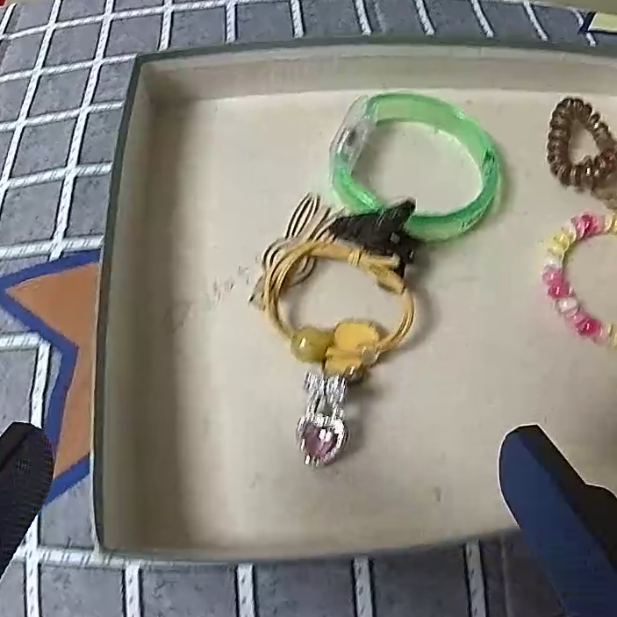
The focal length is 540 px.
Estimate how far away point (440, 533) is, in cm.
16.4
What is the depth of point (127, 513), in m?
0.16
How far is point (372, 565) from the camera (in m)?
0.16
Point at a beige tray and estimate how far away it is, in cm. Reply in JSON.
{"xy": [198, 387], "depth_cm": 19.1}
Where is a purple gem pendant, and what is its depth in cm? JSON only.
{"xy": [320, 426], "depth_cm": 17.7}
